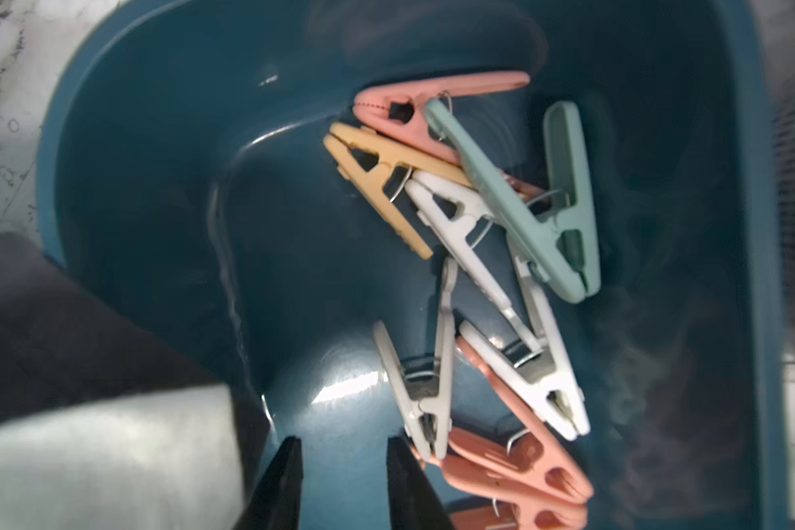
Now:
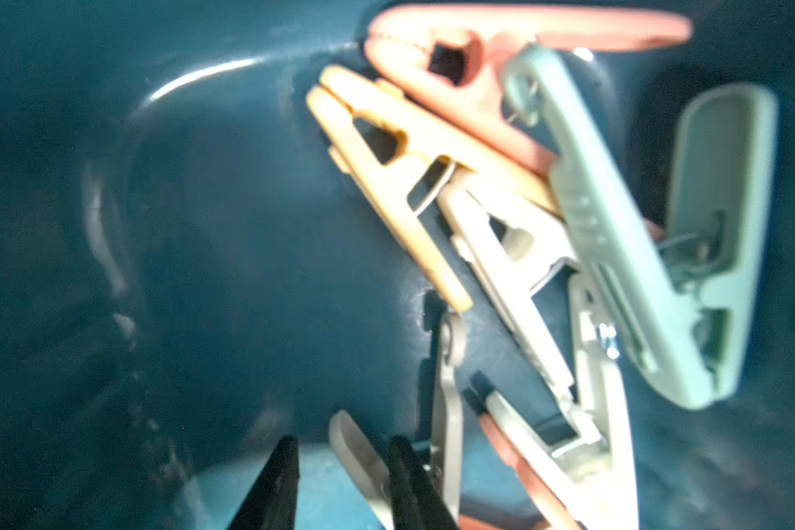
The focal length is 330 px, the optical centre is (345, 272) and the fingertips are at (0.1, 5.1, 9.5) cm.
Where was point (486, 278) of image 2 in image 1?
[440, 235]
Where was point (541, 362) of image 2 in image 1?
[486, 290]
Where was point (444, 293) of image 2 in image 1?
[413, 246]
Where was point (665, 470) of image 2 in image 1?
[602, 373]
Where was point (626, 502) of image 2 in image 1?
[573, 398]
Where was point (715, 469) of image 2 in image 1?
[635, 364]
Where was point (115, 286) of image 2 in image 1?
[221, 263]
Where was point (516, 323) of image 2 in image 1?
[465, 264]
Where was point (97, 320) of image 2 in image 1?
[213, 281]
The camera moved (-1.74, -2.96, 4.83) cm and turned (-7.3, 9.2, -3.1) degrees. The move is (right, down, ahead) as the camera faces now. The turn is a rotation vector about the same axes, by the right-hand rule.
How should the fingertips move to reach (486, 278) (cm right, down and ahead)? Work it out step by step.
Same point in image 1: (440, 235)
Lens distortion: small
Corrected for the turn = (440, 235) rotated by (7.3, -9.2, 3.1) degrees = (389, 197)
Disparity in x = 389 - 486 = -97 px
Pixels from centre = 389 - 345 = 44 px
Depth = (focal length * move right - pixels from centre * move ahead) / disparity = (330 * (-1.74) - 44 * 4.83) / (-97) = (-574.2 - 212.52) / (-97) = -786.72 / (-97) = 8.1 cm
Right of the camera = (x - centre x) * depth / focal length = (486 - 345) * 8.1 / 330 = 3.5 cm
Down from the camera = (y - centre y) * depth / focal length = (278 - 272) * 8.1 / 330 = 0.1 cm
Offset = (right, down, depth) - fingertips = (3.5, 0.1, 8.1) - (0.1, 5.1, 9.5) = (3.4, -5.0, -1.4) cm
Would closing now pinch that exact spot? no
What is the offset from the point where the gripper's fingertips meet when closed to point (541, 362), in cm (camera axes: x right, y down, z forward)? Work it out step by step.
Same point in image 1: (486, 290)
Lens distortion: small
Corrected for the turn = (486, 290) rotated by (7.3, -9.2, 3.1) degrees = (427, 254)
Disparity in x = 427 - 541 = -114 px
Pixels from centre = 427 - 345 = 82 px
Depth = (focal length * move right - pixels from centre * move ahead) / disparity = (330 * (-1.74) - 82 * 4.83) / (-114) = (-574.2 - 396.06) / (-114) = -970.26 / (-114) = 8.5 cm
Right of the camera = (x - centre x) * depth / focal length = (541 - 345) * 8.5 / 330 = 5.0 cm
Down from the camera = (y - centre y) * depth / focal length = (362 - 272) * 8.5 / 330 = 2.3 cm
Offset = (right, down, depth) - fingertips = (5.0, 2.3, 8.5) - (0.1, 5.1, 9.5) = (4.9, -2.8, -1.0) cm
Would closing now pinch that exact spot? no
